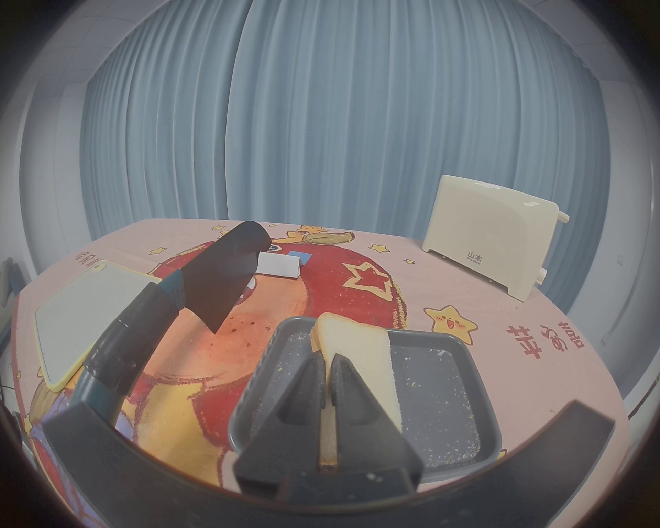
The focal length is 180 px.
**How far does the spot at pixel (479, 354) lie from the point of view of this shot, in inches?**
Approximately 4.8 in.

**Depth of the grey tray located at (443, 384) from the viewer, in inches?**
3.9 in from the camera.

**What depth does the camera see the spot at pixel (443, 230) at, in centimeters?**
Maybe 29.9 cm.

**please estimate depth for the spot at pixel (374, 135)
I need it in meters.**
Estimated at 0.703 m.

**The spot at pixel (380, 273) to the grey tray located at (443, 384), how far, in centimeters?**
About 16.8 cm apart.

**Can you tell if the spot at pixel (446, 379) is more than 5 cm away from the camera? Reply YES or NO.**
YES.

